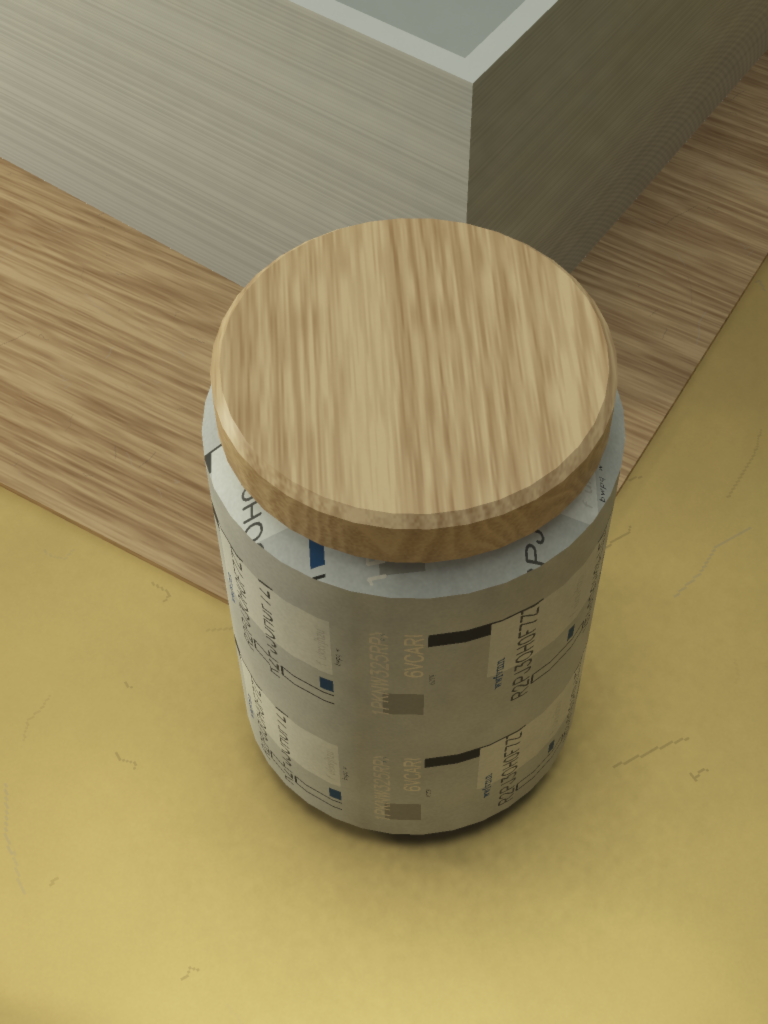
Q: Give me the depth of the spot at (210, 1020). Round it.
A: 37cm.
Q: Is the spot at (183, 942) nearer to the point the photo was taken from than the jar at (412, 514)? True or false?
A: False.
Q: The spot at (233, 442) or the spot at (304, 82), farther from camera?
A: The spot at (304, 82).
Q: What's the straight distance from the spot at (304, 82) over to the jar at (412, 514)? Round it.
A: 17cm.
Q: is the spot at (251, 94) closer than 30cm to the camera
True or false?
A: False.
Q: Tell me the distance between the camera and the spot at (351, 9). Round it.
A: 39cm.
